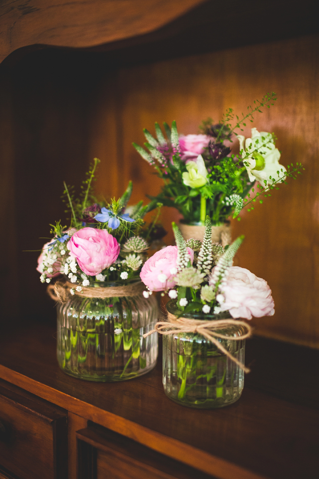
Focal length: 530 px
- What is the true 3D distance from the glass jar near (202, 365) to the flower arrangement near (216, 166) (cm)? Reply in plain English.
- ~23.9 cm
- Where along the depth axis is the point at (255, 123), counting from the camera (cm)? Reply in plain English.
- It's 77.5 cm away.
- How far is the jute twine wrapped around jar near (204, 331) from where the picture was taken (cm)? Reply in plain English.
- Close to 52.8 cm.
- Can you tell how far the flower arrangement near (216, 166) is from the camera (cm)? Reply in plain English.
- The depth is 64.3 cm.
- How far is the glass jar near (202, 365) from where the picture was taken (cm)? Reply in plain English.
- Roughly 54.4 cm from the viewpoint.
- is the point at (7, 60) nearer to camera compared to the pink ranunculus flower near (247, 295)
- no
